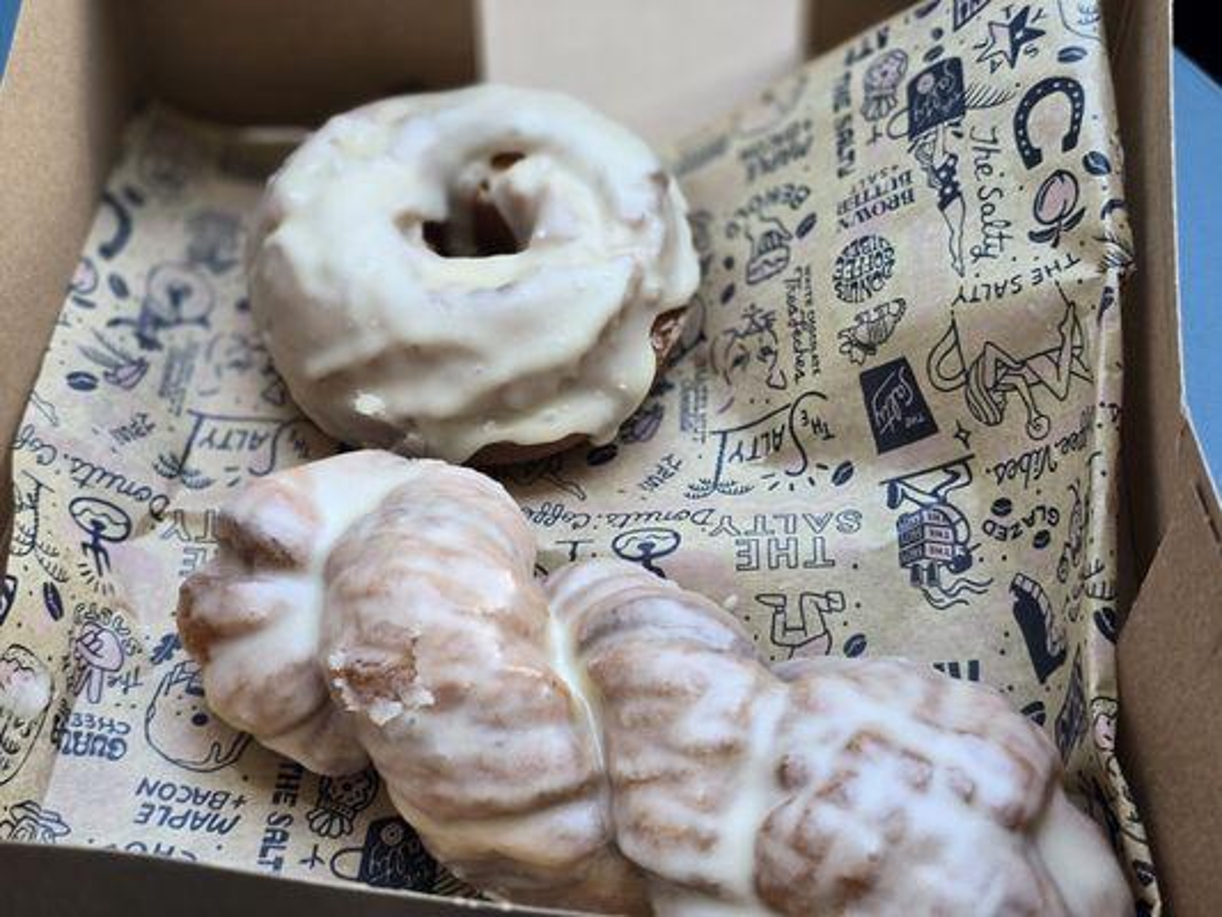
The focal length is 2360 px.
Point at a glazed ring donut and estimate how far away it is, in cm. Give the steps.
Pixel: (473, 273)
Opposite edges: (253, 283), (693, 260)
Apparent size = sqrt((693 - 253)^2 + (283 - 260)^2) = 441 px
Real size ≈ 9.8 cm
Distance = focal length * real size / apparent size = 2360 * 9.8 / 441 = 52.4 cm
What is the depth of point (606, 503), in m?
0.524
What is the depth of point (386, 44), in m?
0.604
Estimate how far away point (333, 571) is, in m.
0.463
